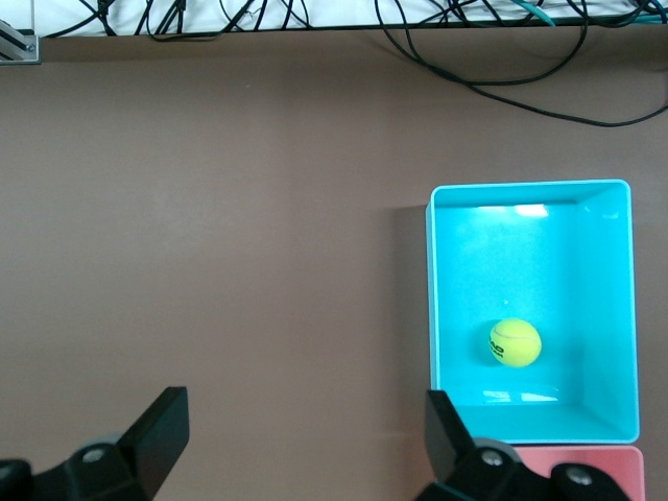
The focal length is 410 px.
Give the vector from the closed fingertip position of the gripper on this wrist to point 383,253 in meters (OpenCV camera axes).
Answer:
(0.080, -0.059, 0.435)

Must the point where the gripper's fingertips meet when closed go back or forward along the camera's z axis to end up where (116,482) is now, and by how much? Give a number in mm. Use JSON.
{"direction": "back", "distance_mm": 69}

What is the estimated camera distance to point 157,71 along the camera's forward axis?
625 mm

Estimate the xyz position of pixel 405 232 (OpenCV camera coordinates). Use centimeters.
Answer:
(10.2, -3.0, 59.8)

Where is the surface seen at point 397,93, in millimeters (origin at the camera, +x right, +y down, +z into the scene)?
(91, -238, 603)

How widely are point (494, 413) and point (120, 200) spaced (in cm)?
63.6

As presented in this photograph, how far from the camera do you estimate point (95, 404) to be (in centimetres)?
61.7

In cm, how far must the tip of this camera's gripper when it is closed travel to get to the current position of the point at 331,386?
45.7

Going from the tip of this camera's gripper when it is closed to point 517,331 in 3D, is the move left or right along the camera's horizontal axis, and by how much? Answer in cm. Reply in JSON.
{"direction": "right", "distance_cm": 25.0}

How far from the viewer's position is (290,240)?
0.607 meters

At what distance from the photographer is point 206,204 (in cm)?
61.5

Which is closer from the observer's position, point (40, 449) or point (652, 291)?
point (652, 291)

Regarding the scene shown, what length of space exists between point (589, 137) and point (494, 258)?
0.740ft

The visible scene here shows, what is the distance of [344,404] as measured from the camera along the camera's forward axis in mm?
597

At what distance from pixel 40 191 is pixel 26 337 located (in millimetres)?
230

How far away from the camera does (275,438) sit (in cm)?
60.2

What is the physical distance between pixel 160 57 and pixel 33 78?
0.682 ft

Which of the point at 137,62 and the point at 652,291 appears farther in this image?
the point at 137,62

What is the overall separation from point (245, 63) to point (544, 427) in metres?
0.665

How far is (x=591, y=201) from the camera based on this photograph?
0.553 meters

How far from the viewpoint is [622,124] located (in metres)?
0.583

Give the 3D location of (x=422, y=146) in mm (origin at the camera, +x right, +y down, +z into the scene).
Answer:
(127, -157, 599)

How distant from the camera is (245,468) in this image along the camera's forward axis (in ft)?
1.978

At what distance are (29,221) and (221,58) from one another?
0.396 meters
